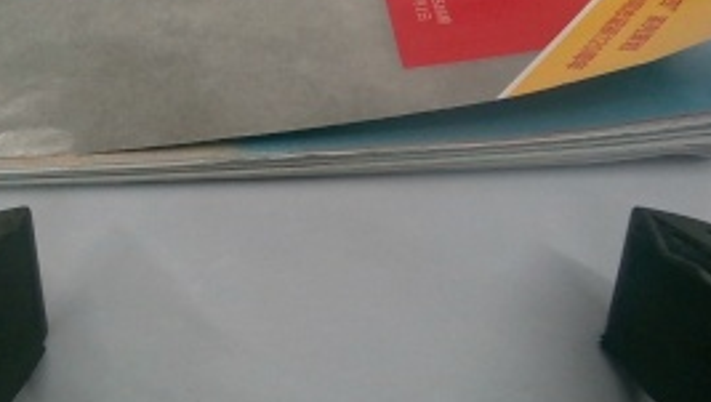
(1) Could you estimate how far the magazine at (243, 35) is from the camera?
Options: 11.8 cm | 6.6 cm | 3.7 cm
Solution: 11.8 cm
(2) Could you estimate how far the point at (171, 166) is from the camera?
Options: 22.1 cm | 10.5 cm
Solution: 10.5 cm
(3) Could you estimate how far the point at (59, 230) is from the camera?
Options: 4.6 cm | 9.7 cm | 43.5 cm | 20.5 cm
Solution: 9.7 cm
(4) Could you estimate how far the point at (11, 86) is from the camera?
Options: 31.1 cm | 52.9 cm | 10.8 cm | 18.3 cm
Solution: 10.8 cm
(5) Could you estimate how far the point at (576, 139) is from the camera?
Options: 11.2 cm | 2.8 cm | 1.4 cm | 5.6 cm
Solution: 11.2 cm
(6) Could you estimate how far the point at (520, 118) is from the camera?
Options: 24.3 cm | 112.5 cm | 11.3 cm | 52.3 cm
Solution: 11.3 cm
